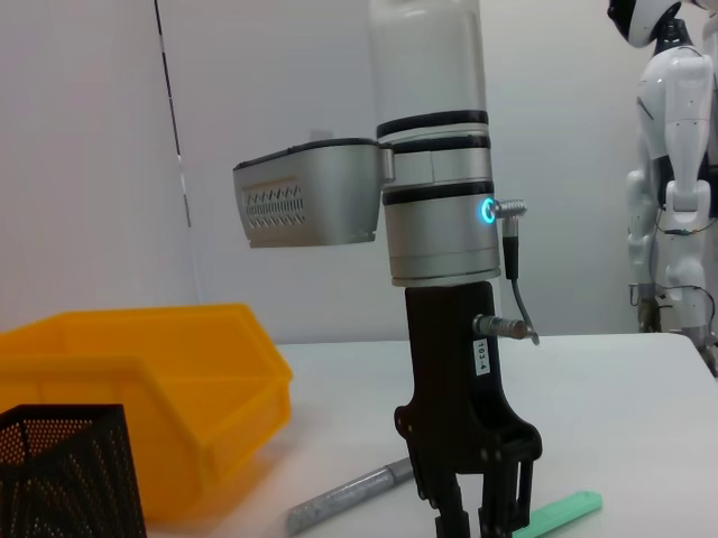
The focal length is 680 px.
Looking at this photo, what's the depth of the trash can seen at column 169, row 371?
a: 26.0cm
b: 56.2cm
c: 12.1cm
b
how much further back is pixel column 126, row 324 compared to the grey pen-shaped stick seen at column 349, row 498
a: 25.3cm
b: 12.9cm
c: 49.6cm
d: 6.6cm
b
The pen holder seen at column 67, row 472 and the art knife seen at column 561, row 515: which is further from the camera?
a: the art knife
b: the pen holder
a
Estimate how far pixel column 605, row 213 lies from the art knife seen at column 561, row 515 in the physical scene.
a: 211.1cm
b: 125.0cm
a
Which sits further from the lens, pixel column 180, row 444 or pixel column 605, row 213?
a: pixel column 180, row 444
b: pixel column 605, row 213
b
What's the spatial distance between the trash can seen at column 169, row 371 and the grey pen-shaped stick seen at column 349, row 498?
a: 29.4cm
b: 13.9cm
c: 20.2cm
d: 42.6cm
c
